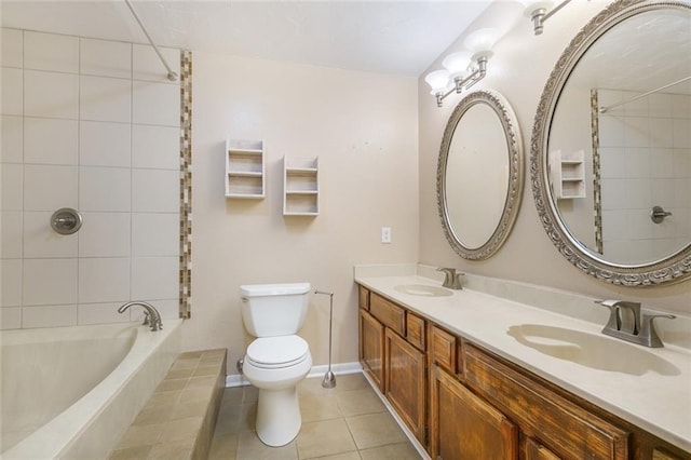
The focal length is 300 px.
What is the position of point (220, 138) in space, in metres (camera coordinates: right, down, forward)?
(-0.90, -0.66, 2.13)

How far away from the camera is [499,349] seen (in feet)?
2.98

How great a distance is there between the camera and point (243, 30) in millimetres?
1890

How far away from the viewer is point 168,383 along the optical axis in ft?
5.48

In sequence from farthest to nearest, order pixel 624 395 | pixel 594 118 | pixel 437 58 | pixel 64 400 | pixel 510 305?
pixel 437 58, pixel 64 400, pixel 510 305, pixel 594 118, pixel 624 395

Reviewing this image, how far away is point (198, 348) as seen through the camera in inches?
82.7

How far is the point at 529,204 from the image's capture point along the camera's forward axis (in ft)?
4.71

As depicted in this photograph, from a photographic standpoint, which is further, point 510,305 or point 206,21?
point 206,21

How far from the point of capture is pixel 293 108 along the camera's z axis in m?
2.26

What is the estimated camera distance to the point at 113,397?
3.88 feet

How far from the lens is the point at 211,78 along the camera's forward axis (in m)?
2.13

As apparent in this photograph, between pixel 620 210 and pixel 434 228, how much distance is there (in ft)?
3.99

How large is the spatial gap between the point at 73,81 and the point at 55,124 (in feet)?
1.01

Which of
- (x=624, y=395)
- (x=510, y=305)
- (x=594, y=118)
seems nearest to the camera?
(x=624, y=395)

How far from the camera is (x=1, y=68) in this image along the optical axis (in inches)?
71.7

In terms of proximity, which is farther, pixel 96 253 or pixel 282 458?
pixel 96 253

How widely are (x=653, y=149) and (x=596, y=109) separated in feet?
0.82

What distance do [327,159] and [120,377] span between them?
1.79 metres

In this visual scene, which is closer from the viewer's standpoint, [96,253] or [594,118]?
[594,118]

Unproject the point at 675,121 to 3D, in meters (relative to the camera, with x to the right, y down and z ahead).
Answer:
(1.04, -0.34, 0.93)

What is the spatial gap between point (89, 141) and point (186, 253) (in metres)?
0.94

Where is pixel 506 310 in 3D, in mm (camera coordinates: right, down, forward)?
(734, 366, 1345)

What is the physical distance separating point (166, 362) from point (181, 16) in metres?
2.08
